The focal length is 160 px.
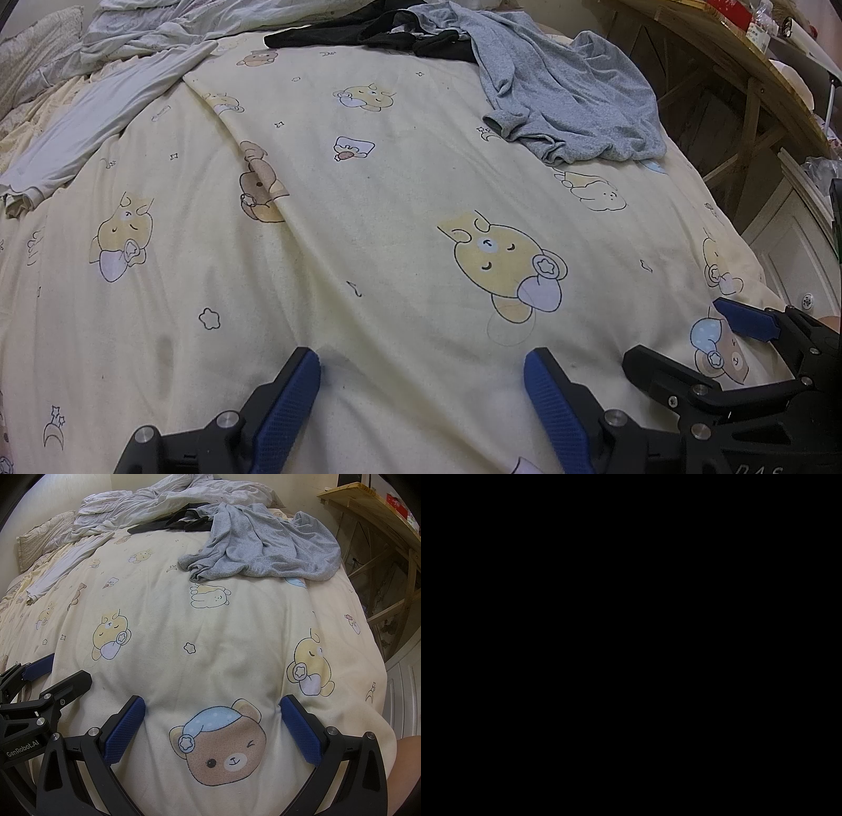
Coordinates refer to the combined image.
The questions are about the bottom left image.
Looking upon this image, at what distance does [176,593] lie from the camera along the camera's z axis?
184mm

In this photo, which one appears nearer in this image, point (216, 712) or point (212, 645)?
point (216, 712)

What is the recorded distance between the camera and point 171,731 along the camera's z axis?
101mm

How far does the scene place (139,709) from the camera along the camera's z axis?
4.09 inches

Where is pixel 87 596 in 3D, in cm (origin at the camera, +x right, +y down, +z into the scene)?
(-20.7, -9.2, 20.7)

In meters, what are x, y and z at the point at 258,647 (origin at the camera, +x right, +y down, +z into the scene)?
(0.041, -0.003, 0.129)

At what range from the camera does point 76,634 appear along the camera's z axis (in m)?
0.160

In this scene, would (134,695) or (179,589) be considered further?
(179,589)

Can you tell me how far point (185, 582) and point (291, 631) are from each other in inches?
5.62

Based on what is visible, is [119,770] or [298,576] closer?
[119,770]

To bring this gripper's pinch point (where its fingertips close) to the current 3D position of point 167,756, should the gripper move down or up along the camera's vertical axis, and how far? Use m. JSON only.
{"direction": "down", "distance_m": 0.036}

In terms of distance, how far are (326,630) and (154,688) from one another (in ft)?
0.570

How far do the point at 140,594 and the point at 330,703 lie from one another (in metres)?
0.239

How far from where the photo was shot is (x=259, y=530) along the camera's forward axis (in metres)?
0.243

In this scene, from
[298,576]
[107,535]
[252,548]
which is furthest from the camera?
[107,535]

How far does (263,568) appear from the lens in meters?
0.183

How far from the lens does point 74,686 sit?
0.105 m

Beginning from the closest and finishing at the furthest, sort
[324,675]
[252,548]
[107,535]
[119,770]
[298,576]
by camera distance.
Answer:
[119,770]
[324,675]
[298,576]
[252,548]
[107,535]

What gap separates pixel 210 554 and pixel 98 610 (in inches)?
7.41

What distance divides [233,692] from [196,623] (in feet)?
0.244

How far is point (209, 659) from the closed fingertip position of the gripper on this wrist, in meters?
0.030

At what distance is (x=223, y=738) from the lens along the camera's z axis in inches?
3.75

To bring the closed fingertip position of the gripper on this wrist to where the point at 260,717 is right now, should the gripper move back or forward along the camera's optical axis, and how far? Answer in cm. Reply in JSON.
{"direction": "back", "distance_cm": 2.8}

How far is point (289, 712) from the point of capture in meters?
0.095

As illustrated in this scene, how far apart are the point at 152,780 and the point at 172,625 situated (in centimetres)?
13.6

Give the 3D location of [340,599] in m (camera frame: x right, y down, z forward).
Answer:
(0.186, -0.071, 0.162)

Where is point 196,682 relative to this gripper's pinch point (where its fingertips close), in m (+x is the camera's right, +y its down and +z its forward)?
(-0.010, -0.013, -0.011)
